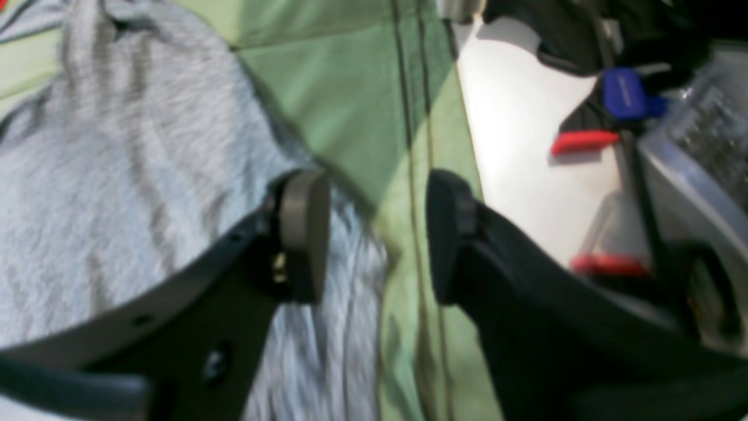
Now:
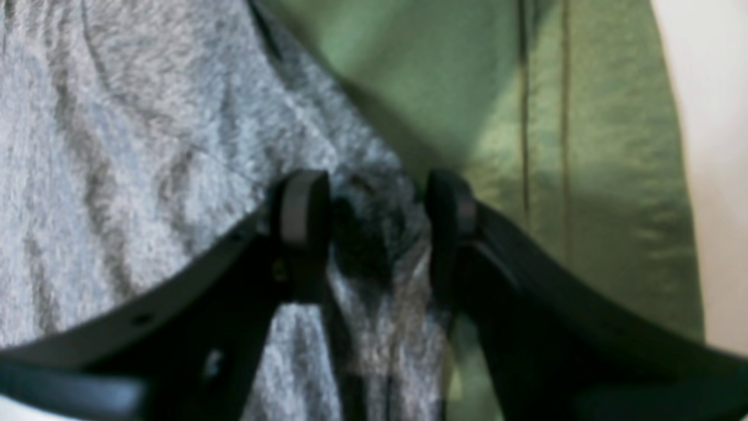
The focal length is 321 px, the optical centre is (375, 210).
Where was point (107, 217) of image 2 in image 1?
[162, 239]
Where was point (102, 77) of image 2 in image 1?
[172, 151]
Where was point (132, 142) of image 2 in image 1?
[189, 191]
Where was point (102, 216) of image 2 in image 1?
[160, 238]
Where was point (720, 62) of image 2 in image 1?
[518, 157]
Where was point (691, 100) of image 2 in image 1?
[505, 175]
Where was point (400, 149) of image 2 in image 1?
[356, 198]
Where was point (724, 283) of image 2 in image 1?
hidden
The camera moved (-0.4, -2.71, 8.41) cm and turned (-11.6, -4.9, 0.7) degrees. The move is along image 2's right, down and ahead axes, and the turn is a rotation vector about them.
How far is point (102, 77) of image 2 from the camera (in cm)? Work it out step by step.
Match in image 1: (172, 151)
Lens distortion: small
Corrected for the turn = (172, 151) rotated by (11.6, 4.9, -0.7) degrees = (197, 87)
Shift in x = 197 - 102 = 95 px
Pixels from centre = 197 - 375 = -178 px
Depth = (focal length * move right - pixels from centre * move ahead) / shift = (321 * (-0.4) - (-178) * 8.41) / 95 = (-128.4 - (-1496.98)) / 95 = 1368.58 / 95 = 14.4 cm
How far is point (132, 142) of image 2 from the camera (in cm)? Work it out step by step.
Match in image 1: (189, 191)
Lens distortion: small
Corrected for the turn = (189, 191) rotated by (11.6, 4.9, -0.7) degrees = (218, 129)
Shift in x = 218 - 132 = 86 px
Pixels from centre = 218 - 375 = -157 px
Depth = (focal length * move right - pixels from centre * move ahead) / shift = (321 * (-0.4) - (-157) * 8.41) / 86 = (-128.4 - (-1320.37)) / 86 = 1191.97 / 86 = 13.9 cm
